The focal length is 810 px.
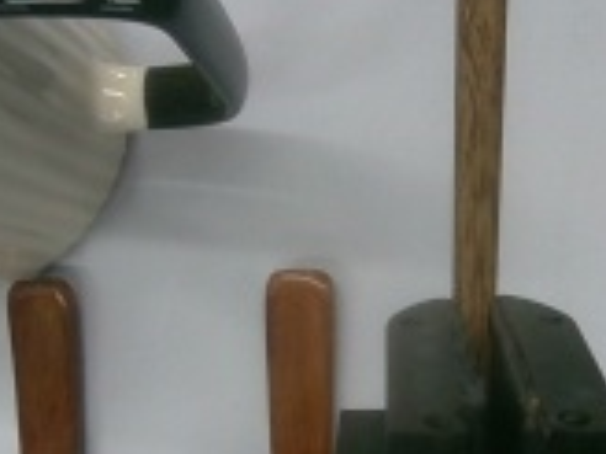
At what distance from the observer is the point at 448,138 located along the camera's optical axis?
0.625 ft

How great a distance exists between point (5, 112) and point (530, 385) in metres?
0.107

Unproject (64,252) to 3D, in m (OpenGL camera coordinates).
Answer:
(-0.057, -0.007, -0.204)

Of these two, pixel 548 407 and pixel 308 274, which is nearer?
pixel 548 407

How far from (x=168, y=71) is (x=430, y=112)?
0.060 m

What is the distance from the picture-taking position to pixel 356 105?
7.70 inches

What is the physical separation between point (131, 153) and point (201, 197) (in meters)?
0.021

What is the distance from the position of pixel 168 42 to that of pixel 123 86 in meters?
0.033

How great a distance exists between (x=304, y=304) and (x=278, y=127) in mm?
44

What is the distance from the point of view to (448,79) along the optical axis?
19.2 centimetres

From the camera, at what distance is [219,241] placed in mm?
198

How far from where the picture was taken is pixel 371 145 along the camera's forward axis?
7.63 inches

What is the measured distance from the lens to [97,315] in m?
0.201

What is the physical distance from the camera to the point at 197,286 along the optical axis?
0.648 ft

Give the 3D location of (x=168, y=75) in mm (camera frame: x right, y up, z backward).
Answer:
(-27, 31, -175)

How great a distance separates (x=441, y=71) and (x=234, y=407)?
0.094 m

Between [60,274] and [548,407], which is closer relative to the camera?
[548,407]

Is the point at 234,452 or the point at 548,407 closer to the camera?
the point at 548,407

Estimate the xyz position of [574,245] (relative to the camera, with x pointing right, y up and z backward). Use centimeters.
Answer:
(6.4, -0.4, -18.2)

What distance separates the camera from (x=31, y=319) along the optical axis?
19.6cm

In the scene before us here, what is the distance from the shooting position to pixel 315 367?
18.4 centimetres
